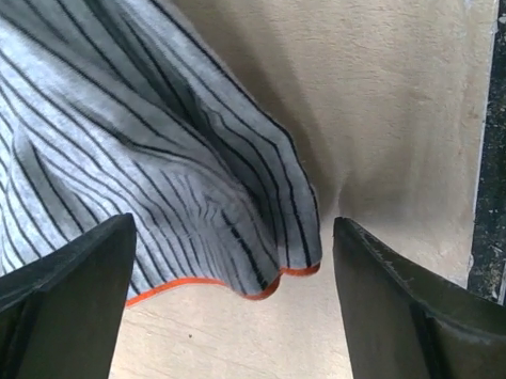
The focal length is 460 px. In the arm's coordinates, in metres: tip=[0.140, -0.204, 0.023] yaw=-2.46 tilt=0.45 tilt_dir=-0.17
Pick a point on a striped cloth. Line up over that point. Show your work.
Striped cloth: pixel (72, 109)
Where the gripper would land: (233, 224)
Gap right in the picture ≈ -0.047 m
Gap up in the picture ≈ 0.037 m
Picture right, in the arm's axes = (cos(yaw), sin(yaw)) = (cos(-2.46), sin(-2.46)) = (-0.777, -0.630)
Picture up, in the arm's axes = (-sin(yaw), cos(yaw)) = (0.630, -0.777)
Move = gap right * picture right + gap up * picture up = -0.047 * (-0.777, -0.630) + 0.037 * (0.630, -0.777) = (0.060, 0.001) m
Goal = tip + move = (0.140, -0.204) + (0.060, 0.001) = (0.200, -0.203) m
Length of the move = sqrt(0.060^2 + 0.001^2) = 0.060 m
Lined up already (within 0.02 m)? 0.060 >= 0.02, so no
